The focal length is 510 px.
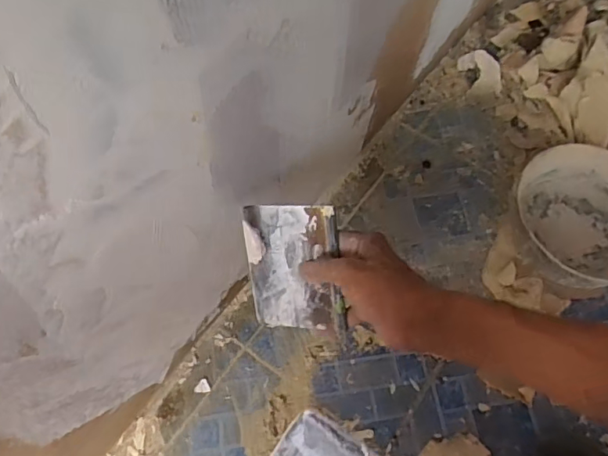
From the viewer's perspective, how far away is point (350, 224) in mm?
697

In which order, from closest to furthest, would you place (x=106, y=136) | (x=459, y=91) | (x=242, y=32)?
(x=106, y=136) < (x=242, y=32) < (x=459, y=91)

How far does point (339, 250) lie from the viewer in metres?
0.433

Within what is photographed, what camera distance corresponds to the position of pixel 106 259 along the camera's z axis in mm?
352

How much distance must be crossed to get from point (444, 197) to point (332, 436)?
57.4 centimetres

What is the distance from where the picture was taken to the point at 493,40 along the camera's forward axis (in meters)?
0.849

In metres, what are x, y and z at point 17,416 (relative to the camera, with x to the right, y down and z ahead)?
(-0.210, 0.138, 0.375)

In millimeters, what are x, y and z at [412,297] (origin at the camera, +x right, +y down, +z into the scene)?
(78, 50, 366)

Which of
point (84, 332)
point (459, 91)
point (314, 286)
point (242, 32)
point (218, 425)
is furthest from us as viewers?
point (459, 91)

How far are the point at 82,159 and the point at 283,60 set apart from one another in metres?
0.188

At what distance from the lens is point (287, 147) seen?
52.0 cm

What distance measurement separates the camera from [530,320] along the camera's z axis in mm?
319

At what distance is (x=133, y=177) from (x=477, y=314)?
243mm

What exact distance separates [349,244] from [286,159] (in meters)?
0.147

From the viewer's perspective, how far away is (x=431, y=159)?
741 millimetres

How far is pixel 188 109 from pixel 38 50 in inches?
4.88

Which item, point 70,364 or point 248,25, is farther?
point 70,364

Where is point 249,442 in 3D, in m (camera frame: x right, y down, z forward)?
(-0.061, 0.241, 0.573)

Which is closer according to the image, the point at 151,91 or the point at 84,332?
the point at 151,91

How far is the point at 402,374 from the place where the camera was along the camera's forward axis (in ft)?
1.983

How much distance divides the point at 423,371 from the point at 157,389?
0.314 meters

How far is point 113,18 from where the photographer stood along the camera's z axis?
246mm

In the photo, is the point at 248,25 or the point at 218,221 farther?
the point at 218,221
